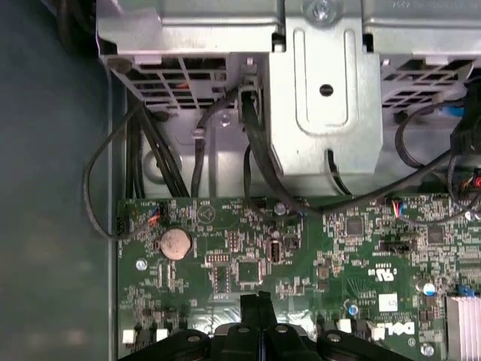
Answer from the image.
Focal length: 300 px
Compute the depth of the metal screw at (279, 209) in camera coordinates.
about 20.3cm
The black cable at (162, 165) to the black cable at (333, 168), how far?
about 12.8cm
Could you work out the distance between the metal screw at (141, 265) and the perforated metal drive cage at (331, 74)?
about 16.2cm
